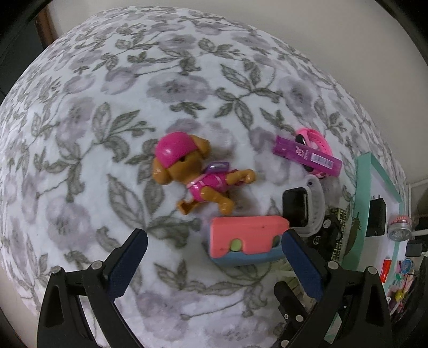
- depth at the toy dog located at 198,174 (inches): 4.8
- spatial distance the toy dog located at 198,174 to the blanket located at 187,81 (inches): 5.0
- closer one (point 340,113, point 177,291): point 177,291
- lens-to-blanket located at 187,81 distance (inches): 6.6
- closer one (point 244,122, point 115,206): point 115,206
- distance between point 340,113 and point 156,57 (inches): 12.2
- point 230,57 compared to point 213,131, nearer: point 213,131
